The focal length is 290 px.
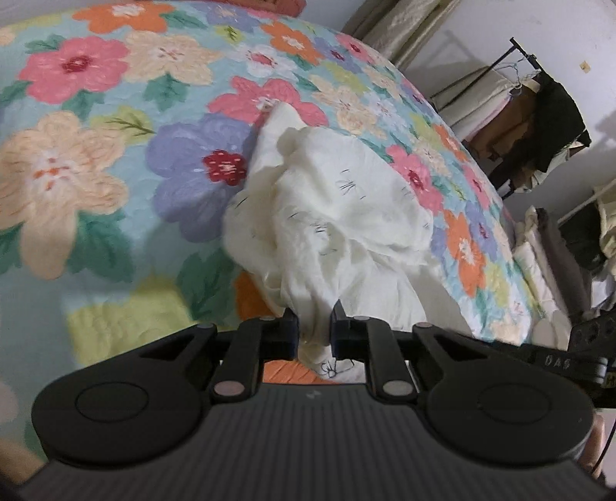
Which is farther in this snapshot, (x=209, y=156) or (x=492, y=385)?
(x=209, y=156)

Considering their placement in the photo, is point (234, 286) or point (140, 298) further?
point (234, 286)

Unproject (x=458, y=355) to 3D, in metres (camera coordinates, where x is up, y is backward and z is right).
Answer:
(-0.036, -0.076, 0.046)

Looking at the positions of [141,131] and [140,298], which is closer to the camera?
[140,298]

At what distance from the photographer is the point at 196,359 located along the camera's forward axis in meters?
0.070

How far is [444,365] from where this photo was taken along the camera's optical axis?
65 mm

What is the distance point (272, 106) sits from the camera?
14.08 inches

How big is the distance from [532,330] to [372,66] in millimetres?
906

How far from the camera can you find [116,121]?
22.7 centimetres

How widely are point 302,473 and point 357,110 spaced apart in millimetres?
568

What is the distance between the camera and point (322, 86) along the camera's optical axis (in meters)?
0.482

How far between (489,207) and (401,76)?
60.3 centimetres

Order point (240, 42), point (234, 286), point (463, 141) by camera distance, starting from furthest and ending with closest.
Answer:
point (463, 141)
point (240, 42)
point (234, 286)

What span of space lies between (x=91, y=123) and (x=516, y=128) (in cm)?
145.2

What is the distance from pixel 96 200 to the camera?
0.187 metres

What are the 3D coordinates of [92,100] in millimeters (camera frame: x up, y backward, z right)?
(152, -218, -240)

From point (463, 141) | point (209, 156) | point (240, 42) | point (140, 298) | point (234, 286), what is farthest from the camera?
point (463, 141)

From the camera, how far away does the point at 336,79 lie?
542 millimetres

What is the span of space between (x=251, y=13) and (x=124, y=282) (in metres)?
0.634

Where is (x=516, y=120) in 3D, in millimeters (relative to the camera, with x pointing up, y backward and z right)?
(538, -979, 928)

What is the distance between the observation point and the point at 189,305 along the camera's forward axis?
200mm

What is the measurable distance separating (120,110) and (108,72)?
82 mm

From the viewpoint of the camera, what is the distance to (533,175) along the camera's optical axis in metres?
1.015
